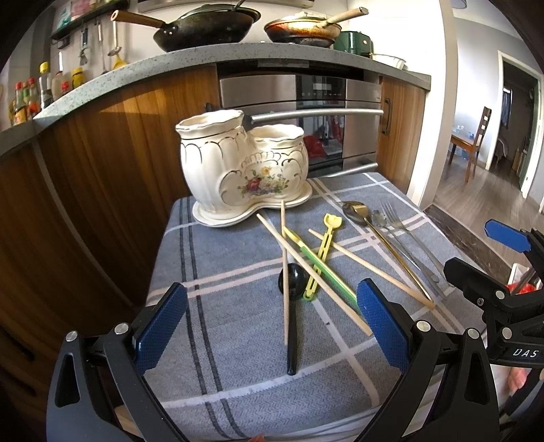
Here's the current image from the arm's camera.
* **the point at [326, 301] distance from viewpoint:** 20 centimeters
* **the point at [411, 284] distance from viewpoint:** 20 centimeters
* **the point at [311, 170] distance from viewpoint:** 64 centimeters
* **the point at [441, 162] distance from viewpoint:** 91 centimeters
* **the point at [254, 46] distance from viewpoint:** 33 centimeters
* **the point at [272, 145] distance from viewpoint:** 25 centimeters
